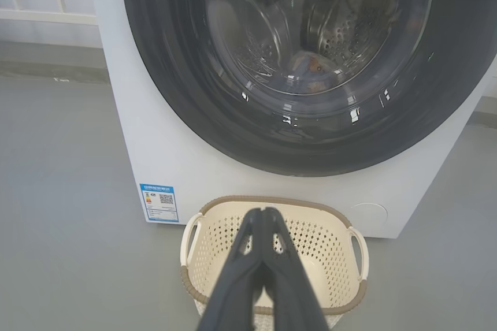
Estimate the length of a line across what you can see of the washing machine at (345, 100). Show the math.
Physical span ≈ 55.7 cm
Opposite edges: (115, 100), (477, 100)
Apparent span = 477 - 115 = 362 px
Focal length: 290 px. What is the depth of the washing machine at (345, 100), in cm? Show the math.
Depth = focal length · physical span / apparent span = 290 · 55.7 / 362 = 44.6 cm
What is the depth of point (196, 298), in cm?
35.7
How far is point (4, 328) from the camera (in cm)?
36.4
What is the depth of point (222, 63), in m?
0.416
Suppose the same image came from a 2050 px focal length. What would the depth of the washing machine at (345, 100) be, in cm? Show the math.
Depth = focal length · physical span / apparent span = 2050 · 55.7 / 362 = 315.4 cm
